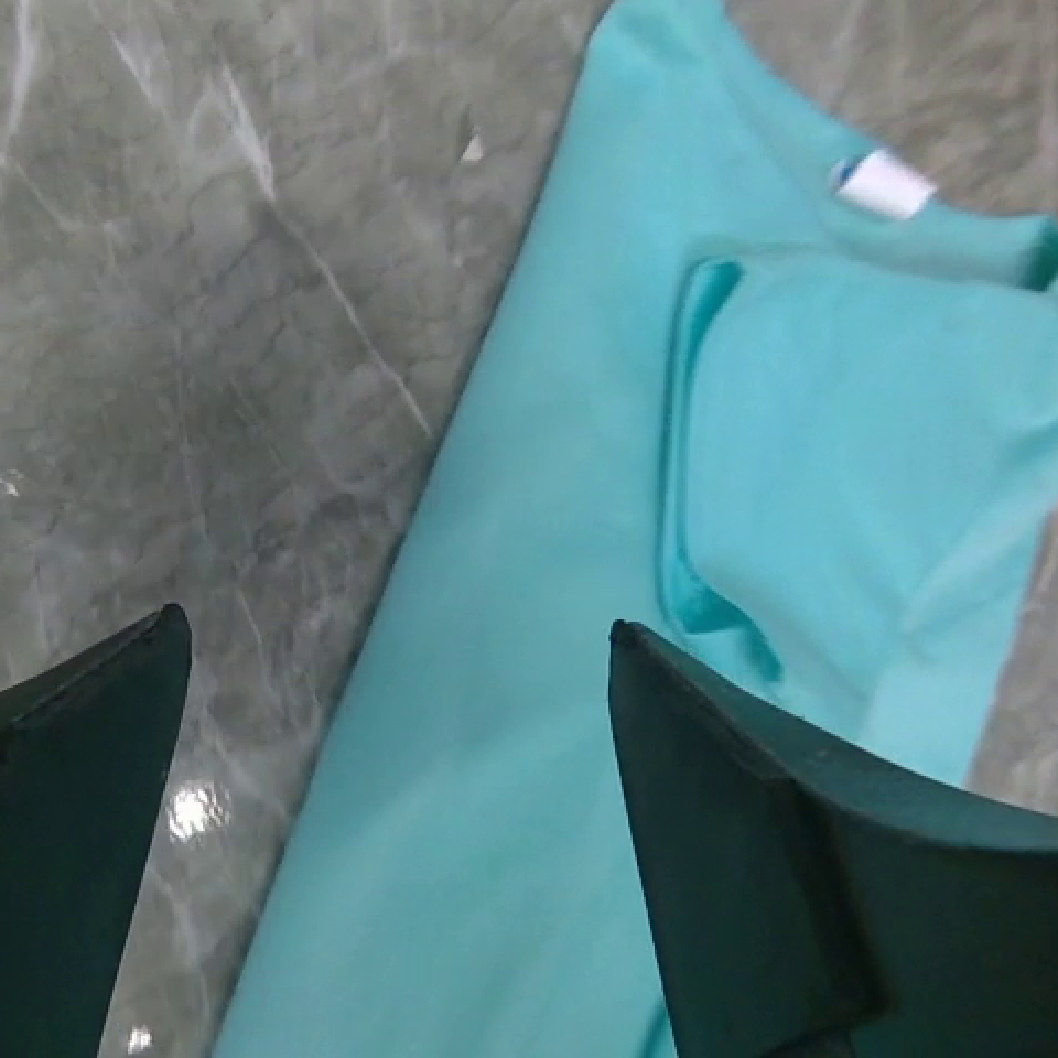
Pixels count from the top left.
### What would the small white neck label measure tip to tip in inches? Return JSON.
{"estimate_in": 1.1}

### How far into the scene is the small white neck label, counting from the camera in inches? Return JSON.
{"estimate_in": 10.6}

